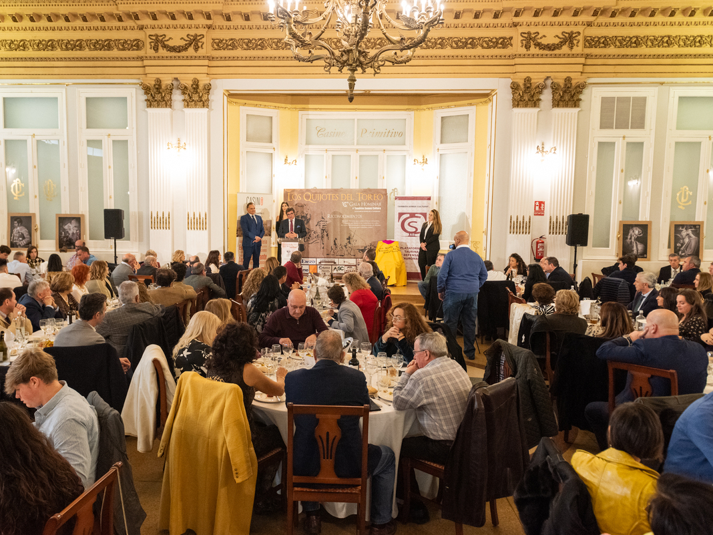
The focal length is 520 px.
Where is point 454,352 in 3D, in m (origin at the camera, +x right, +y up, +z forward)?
(0.76, -0.66, 4.11)

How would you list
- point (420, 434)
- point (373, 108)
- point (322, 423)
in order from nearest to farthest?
point (322, 423), point (420, 434), point (373, 108)

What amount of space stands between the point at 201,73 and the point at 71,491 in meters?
9.93

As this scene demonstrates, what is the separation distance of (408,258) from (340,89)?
13.2 ft

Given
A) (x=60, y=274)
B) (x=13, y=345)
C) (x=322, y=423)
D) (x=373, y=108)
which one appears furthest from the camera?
(x=373, y=108)

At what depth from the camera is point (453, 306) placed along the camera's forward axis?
7.07m

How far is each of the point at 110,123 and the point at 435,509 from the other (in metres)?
10.2

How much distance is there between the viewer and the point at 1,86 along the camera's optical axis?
10.6 m

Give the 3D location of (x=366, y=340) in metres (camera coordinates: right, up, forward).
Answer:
(0.09, -0.70, 5.00)

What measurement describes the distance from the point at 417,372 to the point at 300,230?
28.0 ft

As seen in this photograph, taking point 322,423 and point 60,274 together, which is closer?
point 322,423

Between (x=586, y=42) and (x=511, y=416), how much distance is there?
9359 mm

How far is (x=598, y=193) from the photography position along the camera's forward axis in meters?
10.5

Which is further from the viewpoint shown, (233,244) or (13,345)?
(233,244)

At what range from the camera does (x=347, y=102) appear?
1223 cm

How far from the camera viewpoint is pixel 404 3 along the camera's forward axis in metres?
5.19

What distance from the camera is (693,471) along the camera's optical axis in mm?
2512

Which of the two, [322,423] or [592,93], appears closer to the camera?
[322,423]

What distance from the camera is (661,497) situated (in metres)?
1.49

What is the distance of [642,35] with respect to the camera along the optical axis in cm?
1006

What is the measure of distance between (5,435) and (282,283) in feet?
16.2

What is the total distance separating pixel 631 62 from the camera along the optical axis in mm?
10151

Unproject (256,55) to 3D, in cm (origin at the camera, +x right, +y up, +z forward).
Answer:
(-201, 424, 1037)
